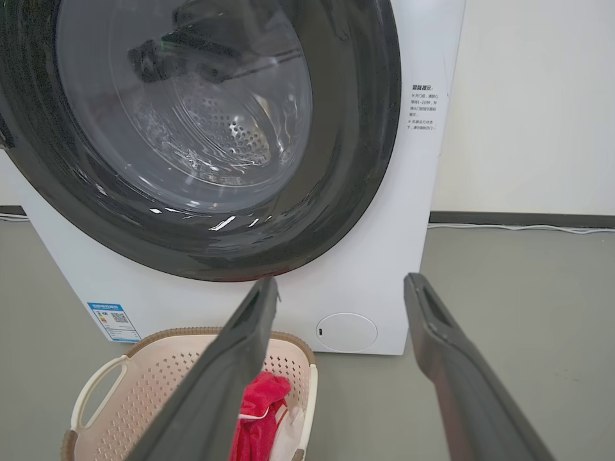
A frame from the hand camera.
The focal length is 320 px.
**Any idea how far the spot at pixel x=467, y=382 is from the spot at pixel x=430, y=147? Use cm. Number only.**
32.3

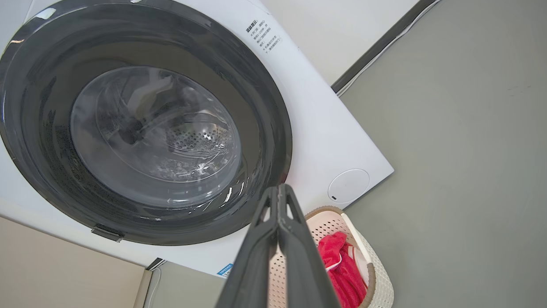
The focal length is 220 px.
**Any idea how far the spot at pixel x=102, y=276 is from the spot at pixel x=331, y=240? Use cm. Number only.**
122.0

